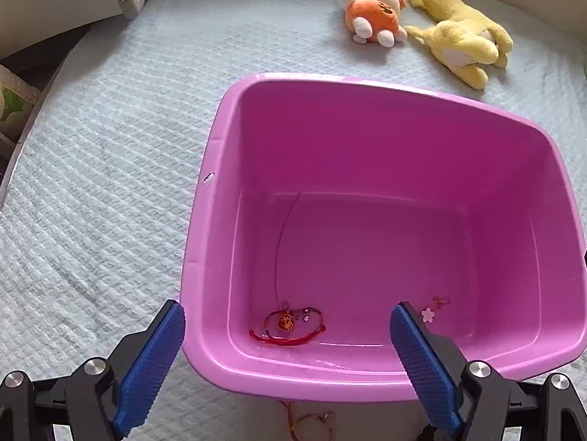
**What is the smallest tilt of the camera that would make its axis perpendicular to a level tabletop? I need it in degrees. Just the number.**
21

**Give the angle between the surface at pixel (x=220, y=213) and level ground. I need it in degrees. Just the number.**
82

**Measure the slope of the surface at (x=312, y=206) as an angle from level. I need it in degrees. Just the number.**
2

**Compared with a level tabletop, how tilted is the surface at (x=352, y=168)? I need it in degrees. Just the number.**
87

